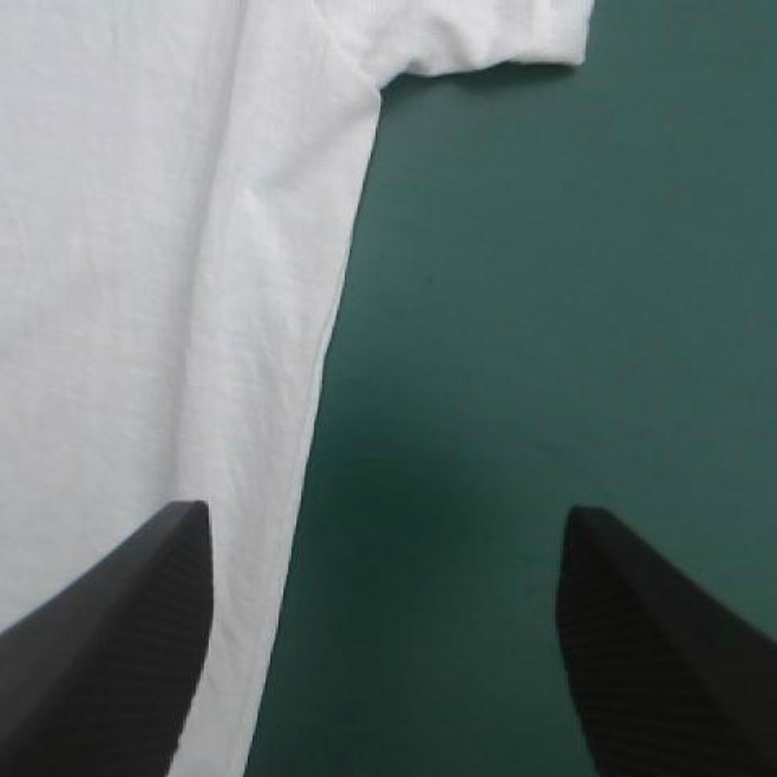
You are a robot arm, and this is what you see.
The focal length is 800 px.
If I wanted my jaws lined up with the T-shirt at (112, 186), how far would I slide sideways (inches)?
My estimate is 3.1in to the left.

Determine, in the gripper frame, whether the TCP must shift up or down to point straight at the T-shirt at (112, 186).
Go up.

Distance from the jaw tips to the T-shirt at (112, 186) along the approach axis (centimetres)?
The T-shirt at (112, 186): 12.9cm.

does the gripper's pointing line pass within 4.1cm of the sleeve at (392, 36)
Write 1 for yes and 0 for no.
0

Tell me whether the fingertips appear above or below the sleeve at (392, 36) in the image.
In the image, the fingertips are below the sleeve at (392, 36).

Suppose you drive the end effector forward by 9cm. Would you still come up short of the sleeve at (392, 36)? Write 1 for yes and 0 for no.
1

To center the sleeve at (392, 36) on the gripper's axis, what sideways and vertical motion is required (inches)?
The gripper should go 0.1in to the right and 3.0in up.

